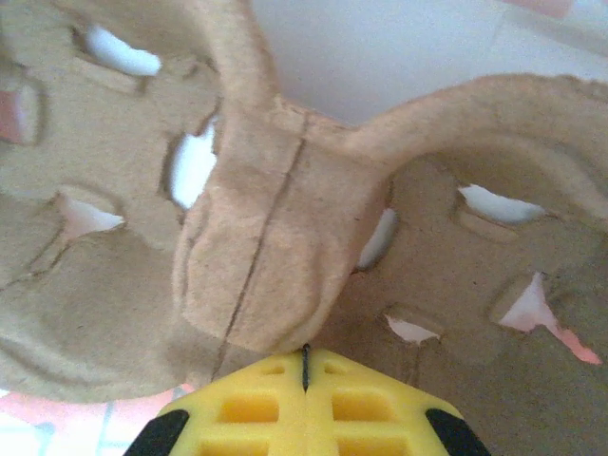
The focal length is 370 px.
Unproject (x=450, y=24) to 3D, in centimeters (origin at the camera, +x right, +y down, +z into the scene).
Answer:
(3.6, -4.9, 8.8)

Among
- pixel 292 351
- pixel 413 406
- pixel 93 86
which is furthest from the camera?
pixel 93 86

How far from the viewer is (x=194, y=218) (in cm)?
7.4

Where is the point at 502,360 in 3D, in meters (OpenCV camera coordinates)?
(0.066, 0.043, 0.121)

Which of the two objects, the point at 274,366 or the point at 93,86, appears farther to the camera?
the point at 93,86

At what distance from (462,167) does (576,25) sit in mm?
40

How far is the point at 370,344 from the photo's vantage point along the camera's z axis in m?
0.12

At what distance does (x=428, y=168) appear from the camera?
10.2 centimetres

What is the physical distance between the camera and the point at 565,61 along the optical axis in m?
0.09

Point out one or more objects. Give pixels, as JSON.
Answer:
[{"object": "carrier", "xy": [275, 247]}]

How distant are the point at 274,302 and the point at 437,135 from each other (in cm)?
4.5

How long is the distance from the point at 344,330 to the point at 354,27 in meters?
0.09

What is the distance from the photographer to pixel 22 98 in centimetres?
10.9

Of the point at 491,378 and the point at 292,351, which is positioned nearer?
the point at 292,351

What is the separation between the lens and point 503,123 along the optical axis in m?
0.07

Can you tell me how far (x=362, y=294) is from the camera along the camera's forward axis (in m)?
0.12

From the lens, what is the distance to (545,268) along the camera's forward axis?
109 mm

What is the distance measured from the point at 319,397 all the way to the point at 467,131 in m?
0.05
